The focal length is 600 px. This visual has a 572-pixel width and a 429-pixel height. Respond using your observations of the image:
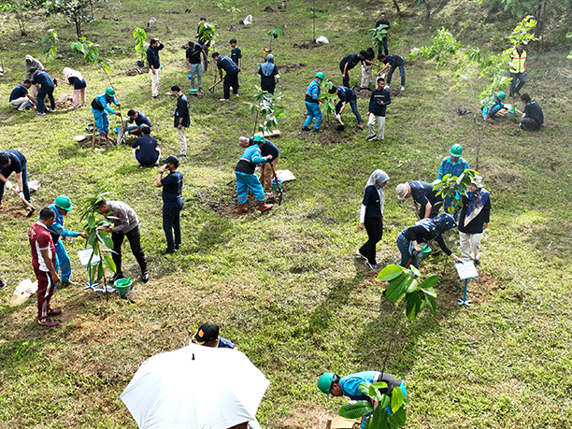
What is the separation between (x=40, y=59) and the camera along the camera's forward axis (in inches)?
966

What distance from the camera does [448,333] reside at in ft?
29.8

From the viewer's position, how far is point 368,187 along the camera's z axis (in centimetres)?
1033

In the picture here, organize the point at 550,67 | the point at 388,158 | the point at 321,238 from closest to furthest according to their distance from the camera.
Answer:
the point at 321,238, the point at 388,158, the point at 550,67

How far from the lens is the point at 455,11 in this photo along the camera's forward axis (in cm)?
2933

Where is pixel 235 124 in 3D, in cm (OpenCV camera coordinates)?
(-151, -269, 1809)

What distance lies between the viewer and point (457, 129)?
17.7 meters

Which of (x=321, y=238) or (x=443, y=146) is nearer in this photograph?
(x=321, y=238)

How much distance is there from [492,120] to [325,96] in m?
5.50

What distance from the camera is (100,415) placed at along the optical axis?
24.8 feet

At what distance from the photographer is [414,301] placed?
613cm

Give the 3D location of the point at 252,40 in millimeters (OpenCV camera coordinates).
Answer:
(-1530, -7955, 27641)

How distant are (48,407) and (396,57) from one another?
52.0 ft

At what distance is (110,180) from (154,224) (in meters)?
2.52

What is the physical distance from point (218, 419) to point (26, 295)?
238 inches

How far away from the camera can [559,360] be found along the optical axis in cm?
839

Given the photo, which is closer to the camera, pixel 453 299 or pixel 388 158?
pixel 453 299

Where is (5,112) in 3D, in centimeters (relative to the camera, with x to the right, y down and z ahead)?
(-889, -321, 1891)

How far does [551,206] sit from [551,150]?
143 inches

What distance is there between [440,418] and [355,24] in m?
26.3

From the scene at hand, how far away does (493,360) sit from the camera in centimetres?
844

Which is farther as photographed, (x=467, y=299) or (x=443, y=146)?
(x=443, y=146)

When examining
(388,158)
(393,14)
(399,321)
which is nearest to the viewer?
(399,321)
